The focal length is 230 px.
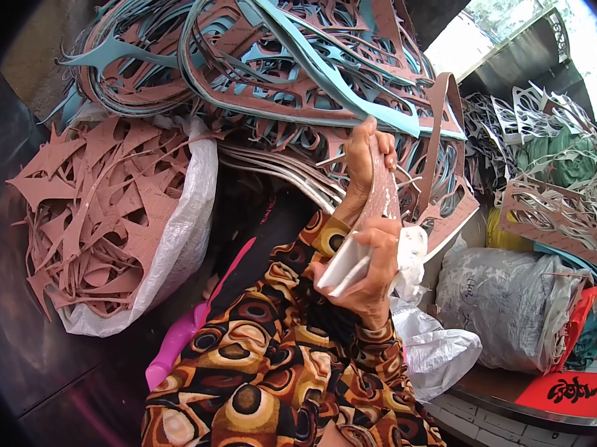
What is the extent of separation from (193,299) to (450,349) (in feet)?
2.853

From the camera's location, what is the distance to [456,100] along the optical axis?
0.567 metres

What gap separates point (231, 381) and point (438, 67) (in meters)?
2.159

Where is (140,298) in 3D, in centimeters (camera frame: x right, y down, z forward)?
(-23.7, 10.9, 26.8)

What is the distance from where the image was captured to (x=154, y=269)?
0.285 m

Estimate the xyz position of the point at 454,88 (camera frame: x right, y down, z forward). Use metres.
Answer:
(0.515, -0.464, 0.541)

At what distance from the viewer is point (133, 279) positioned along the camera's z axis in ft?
1.087

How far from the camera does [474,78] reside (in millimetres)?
969

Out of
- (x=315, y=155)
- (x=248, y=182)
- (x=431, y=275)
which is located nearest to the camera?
(x=315, y=155)

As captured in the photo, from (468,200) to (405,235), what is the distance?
575 mm

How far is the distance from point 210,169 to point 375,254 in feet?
1.006

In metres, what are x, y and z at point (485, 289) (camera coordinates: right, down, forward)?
(0.680, 0.240, 0.607)

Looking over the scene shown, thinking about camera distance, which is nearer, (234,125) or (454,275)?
(234,125)

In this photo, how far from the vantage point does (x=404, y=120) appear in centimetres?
46.7

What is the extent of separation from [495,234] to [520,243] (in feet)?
1.072

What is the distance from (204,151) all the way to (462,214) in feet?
2.570

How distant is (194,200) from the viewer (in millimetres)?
333

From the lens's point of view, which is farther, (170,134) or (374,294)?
(170,134)

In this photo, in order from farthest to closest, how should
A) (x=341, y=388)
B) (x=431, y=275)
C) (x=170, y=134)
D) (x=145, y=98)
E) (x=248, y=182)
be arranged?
(x=431, y=275), (x=248, y=182), (x=170, y=134), (x=145, y=98), (x=341, y=388)

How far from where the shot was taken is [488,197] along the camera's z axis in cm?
104.8

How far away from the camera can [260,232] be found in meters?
0.473

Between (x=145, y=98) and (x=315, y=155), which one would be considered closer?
(x=145, y=98)

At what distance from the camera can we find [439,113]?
48.0 centimetres
